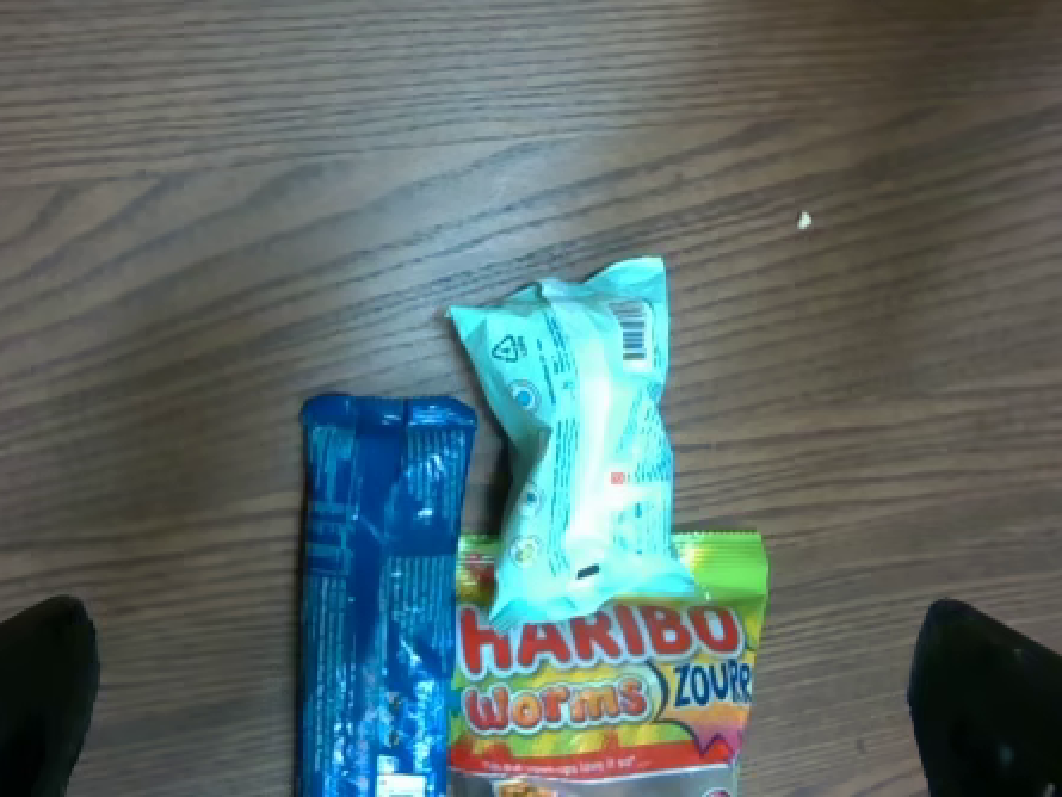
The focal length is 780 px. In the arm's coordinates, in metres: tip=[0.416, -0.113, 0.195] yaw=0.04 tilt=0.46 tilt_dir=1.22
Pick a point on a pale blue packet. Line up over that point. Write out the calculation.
Pale blue packet: at (566, 344)
Going straight down, the gripper lands at: (392, 448)
Gap right in the image ≈ 0.058 m
Gap up in the image ≈ 0.037 m
Image right, in the arm's axes = (cos(yaw), sin(yaw)) = (cos(0.04), sin(0.04)) = (0.999, 0.040)
Image up, in the arm's axes = (-sin(yaw), cos(yaw)) = (-0.040, 0.999)
Move = gap right · image right + gap up · image up = 0.058 · (0.999, 0.040) + 0.037 · (-0.040, 0.999) = (0.056, 0.039) m
Target = tip + move = (0.416, -0.113) + (0.056, 0.039) = (0.472, -0.074) m
Distance to move = √(0.056² + 0.039²) = 0.068 m
Lined up before moving (within 0.02 m)? 0.068 ≥ 0.02, so no
